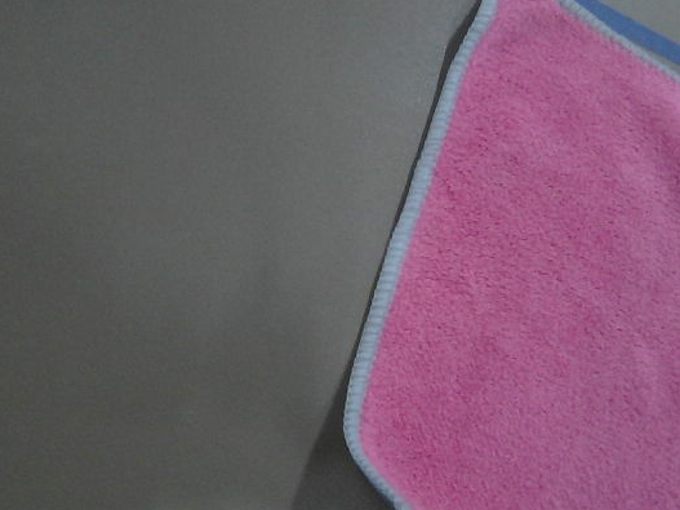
Can you see whether the spot at (556,107) or the spot at (43,462) is farther from the camera?
The spot at (556,107).
which is nearer, the spot at (469,84) or the spot at (43,185)
The spot at (43,185).
what depth is the spot at (372,248) at
A rough figure will do. Say it as you would aloud.
Two hundred five millimetres.
As seen in the photo, which lies farther from the camera: the spot at (238,183) or the spot at (429,13)?
The spot at (429,13).
